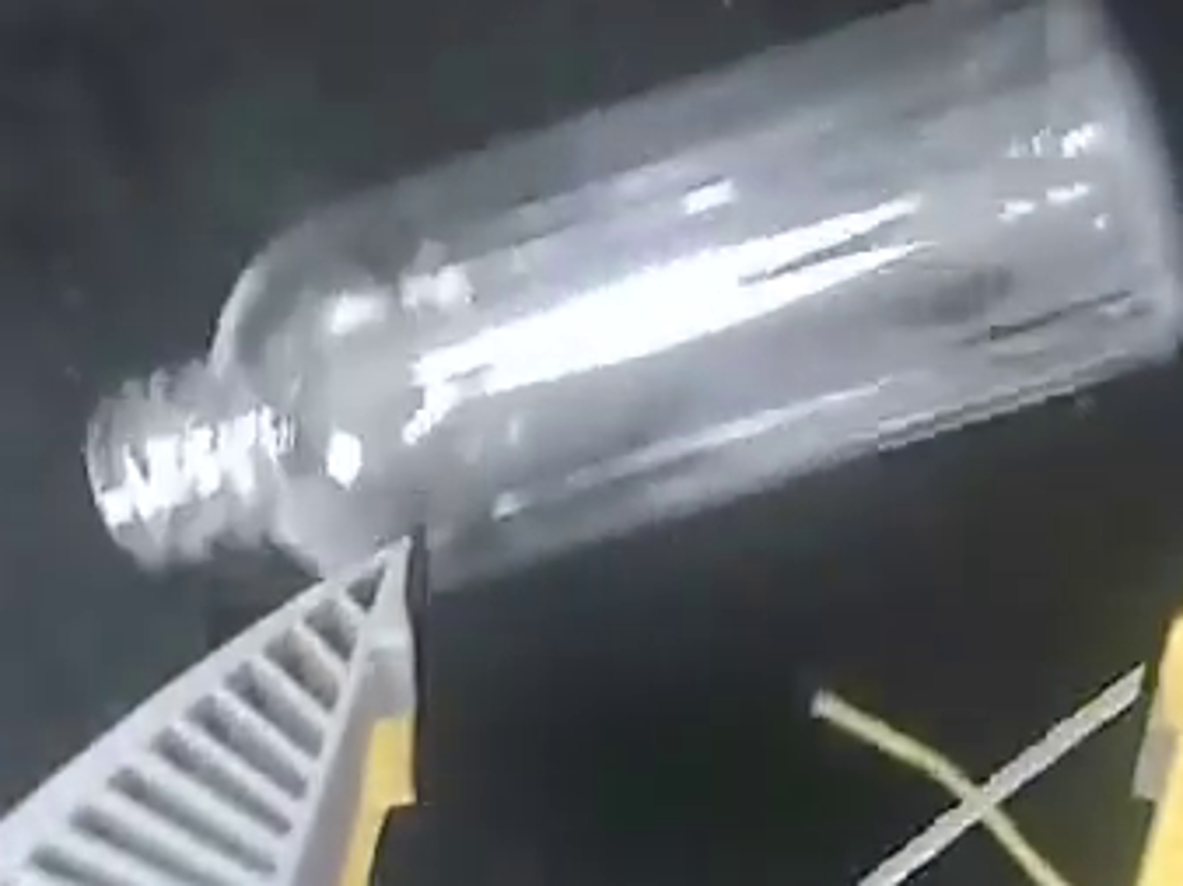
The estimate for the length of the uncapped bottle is 13.8 centimeters.
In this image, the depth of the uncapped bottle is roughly 18.8 centimeters.
